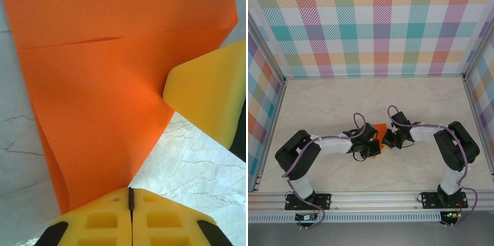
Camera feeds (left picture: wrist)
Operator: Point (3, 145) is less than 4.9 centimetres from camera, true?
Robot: no
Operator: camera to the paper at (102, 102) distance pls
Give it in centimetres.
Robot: approximately 7.8 centimetres
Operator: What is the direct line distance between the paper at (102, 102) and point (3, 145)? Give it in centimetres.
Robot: approximately 3.6 centimetres
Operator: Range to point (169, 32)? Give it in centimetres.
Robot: approximately 8.3 centimetres
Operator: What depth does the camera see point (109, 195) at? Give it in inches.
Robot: approximately 3.2 inches
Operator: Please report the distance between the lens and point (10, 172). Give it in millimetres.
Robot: approximately 70 millimetres
